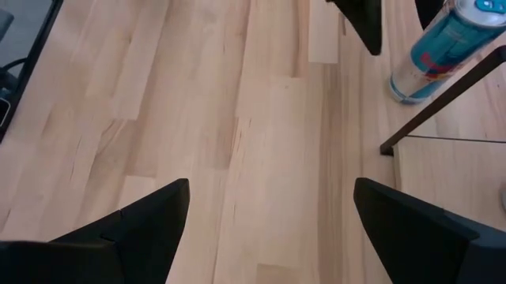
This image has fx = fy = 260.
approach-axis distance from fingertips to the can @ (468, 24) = 0.136 m.
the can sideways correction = 0.170 m to the right.
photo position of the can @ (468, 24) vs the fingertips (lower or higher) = Higher.
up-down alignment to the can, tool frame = 0.075 m up.
